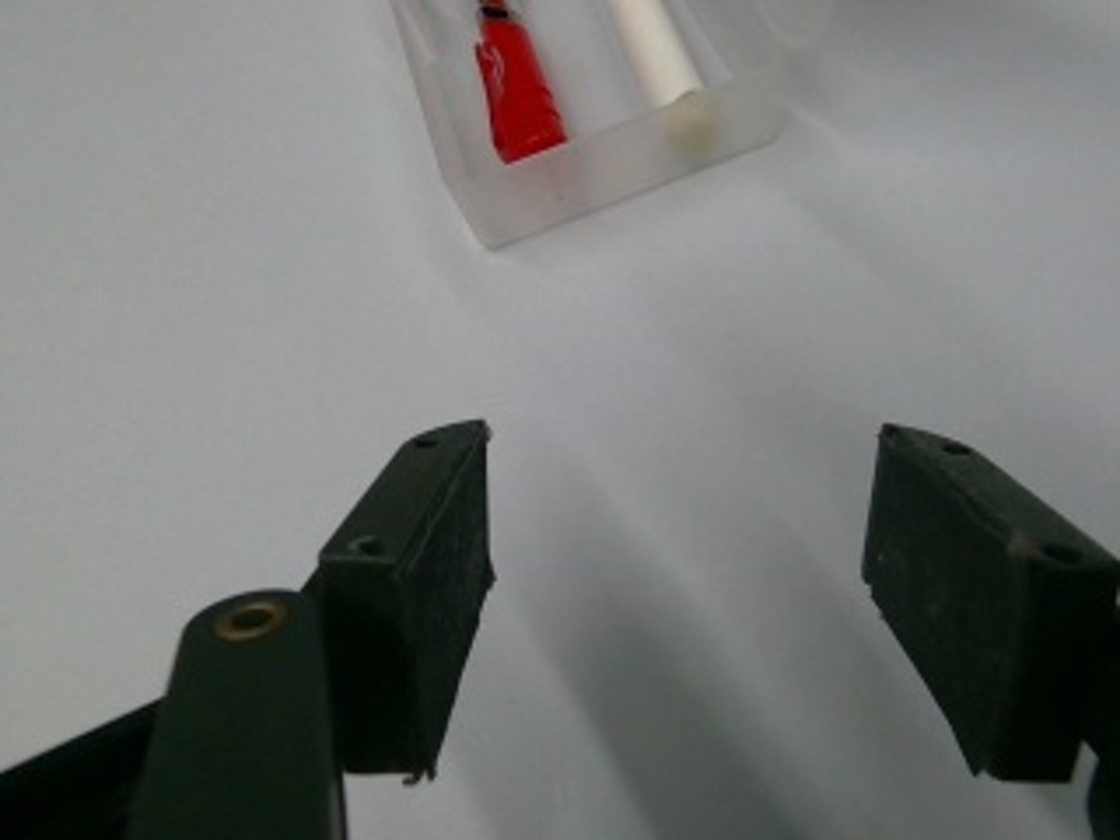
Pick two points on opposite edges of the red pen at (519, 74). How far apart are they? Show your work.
Real size ≈ 1.4 cm
Edge pixels: (485, 86), (541, 67)
Size in pixels = √((541 − 485)² + (86 − 67)²) = 59 px
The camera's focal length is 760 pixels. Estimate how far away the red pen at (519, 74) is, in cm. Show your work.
Depth = focal length × real size / size in pixels = 760 × 1.4 / 59 = 18.0 cm
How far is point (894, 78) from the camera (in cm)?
16.4
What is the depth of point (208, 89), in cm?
21.6
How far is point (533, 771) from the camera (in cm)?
11.6
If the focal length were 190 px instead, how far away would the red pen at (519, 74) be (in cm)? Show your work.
Depth = focal length × real size / size in pixels = 190 × 1.4 / 59 = 4.5 cm
